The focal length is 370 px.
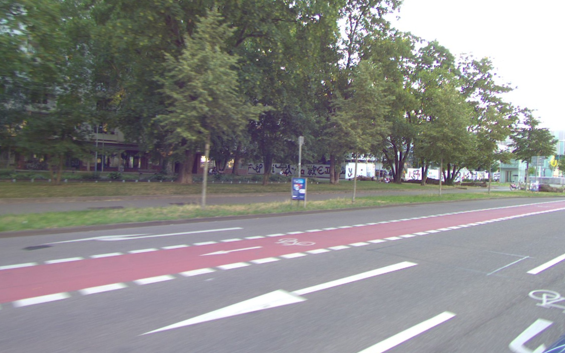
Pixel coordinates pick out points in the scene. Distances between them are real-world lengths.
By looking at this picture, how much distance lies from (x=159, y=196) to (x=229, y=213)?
543 cm

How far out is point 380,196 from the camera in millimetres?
22279

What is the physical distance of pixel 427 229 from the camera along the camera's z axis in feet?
35.9

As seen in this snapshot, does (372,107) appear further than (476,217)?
Yes

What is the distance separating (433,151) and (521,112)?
19522 mm

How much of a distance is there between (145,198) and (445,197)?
17799 mm

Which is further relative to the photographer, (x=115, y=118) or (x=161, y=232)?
(x=115, y=118)

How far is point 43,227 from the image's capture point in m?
8.54

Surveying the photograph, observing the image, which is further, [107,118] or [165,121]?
[107,118]

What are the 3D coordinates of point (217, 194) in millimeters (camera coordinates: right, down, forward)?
(-3267, 876, 18640)

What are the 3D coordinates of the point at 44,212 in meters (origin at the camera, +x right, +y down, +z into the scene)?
(-7.27, 1.07, 10.88)

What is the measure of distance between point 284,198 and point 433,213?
6832 millimetres

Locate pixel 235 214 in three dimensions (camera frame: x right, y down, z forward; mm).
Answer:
(-1575, 1227, 12455)

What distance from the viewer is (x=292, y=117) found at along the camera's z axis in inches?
897

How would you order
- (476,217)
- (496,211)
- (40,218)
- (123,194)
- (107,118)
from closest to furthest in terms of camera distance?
(40,218) < (476,217) < (123,194) < (496,211) < (107,118)

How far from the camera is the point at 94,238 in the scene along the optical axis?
26.4 feet

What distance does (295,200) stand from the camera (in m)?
17.2

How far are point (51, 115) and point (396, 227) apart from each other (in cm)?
1444

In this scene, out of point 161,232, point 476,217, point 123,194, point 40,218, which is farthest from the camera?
point 123,194

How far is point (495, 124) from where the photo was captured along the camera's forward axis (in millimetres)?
31772

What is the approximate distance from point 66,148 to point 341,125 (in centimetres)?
1248

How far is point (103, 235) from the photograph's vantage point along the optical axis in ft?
27.6

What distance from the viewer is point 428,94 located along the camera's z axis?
37.0 metres
